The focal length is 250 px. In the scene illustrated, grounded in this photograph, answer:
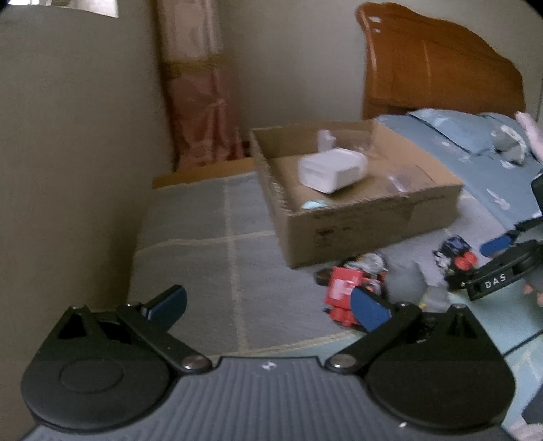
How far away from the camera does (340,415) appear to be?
0.04 meters

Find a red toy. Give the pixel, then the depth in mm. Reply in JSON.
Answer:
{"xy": [344, 288], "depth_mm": 209}

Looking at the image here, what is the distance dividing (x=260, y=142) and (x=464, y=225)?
36.4cm

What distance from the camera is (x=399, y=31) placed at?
2.707 ft

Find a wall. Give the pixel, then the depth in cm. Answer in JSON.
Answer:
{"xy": [68, 153], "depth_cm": 23.4}

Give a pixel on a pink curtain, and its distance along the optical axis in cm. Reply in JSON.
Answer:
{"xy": [200, 95], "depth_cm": 76.3}

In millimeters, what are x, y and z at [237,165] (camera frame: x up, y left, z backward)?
(116, 57, -451)

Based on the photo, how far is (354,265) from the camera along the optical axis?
25.6 cm

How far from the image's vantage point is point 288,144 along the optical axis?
42.9cm

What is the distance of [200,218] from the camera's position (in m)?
0.34

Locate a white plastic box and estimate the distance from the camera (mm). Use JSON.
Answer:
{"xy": [331, 170], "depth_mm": 308}

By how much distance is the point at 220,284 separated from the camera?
258 mm

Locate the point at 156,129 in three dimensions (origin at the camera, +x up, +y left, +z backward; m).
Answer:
(0.294, 0.331, -0.652)

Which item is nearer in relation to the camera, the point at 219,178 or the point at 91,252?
the point at 91,252

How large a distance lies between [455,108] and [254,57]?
1147 millimetres

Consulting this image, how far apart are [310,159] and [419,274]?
0.21 metres

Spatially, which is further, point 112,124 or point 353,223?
point 112,124

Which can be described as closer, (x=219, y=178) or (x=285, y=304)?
(x=285, y=304)

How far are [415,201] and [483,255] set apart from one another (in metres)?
0.15

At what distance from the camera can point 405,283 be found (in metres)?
0.19

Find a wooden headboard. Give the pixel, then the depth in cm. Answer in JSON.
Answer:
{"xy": [434, 68], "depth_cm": 91.6}

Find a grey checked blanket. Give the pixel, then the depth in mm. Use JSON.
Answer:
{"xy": [204, 244], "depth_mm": 301}

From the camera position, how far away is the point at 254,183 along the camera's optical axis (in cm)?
40.0
